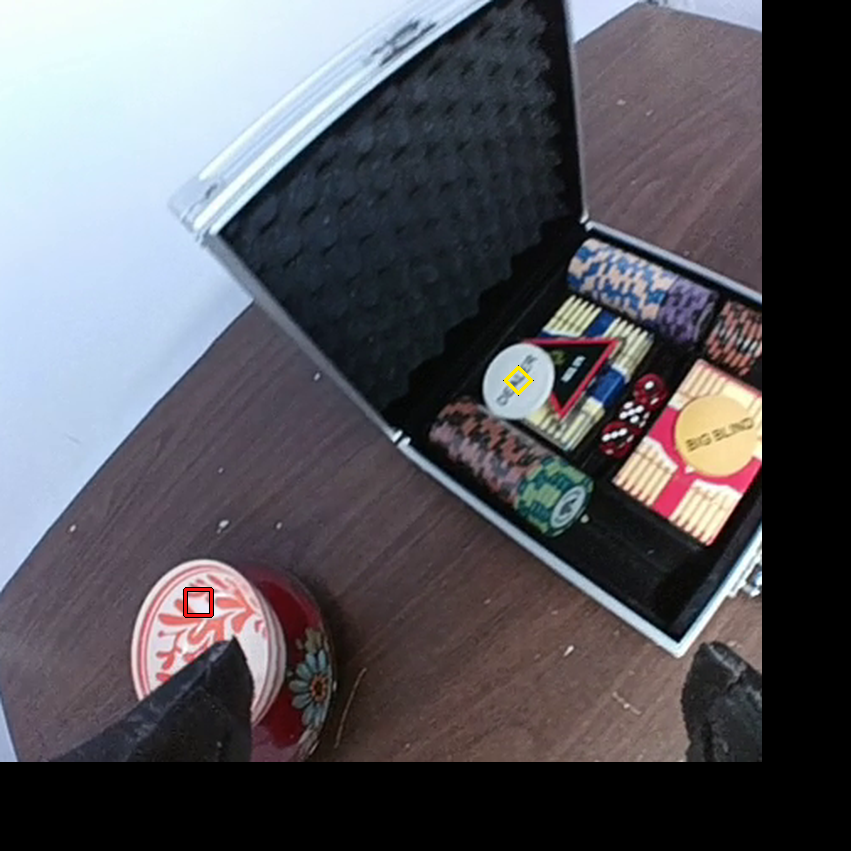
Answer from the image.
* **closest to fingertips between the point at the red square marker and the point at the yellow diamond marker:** point at the yellow diamond marker
